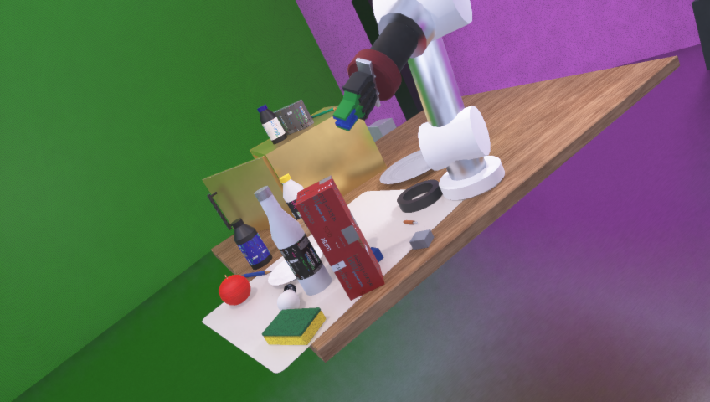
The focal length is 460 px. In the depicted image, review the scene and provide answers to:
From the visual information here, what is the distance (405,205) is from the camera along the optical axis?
104.1 centimetres

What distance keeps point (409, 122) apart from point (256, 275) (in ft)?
3.232

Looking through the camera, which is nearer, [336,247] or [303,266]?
[336,247]

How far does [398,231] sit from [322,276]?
195mm

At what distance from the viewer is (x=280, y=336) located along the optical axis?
2.567 feet

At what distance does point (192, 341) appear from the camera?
2.615 meters

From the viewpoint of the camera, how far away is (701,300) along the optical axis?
1.275m

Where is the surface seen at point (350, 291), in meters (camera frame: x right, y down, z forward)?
(-0.008, 0.162, 0.816)

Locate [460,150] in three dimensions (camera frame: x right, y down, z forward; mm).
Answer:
(214, -103, 933)

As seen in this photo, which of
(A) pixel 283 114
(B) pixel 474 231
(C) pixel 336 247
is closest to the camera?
(C) pixel 336 247

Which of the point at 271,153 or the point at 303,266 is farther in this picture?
the point at 271,153

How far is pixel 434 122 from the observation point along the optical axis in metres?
0.956

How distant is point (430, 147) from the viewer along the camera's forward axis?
95.7 centimetres

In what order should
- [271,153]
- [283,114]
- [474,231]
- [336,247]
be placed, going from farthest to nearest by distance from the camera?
1. [283,114]
2. [271,153]
3. [474,231]
4. [336,247]

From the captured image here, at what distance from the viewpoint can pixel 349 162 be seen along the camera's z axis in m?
1.391

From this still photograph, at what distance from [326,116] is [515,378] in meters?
0.959

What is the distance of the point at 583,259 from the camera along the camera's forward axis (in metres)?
1.655

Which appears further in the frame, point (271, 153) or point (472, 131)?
point (271, 153)

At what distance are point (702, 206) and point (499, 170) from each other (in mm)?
1124

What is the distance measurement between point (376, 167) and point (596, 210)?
1042mm

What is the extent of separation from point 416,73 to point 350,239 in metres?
0.393

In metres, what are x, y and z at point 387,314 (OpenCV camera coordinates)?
(0.136, 0.478, 1.933)

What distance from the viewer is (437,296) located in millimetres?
1880
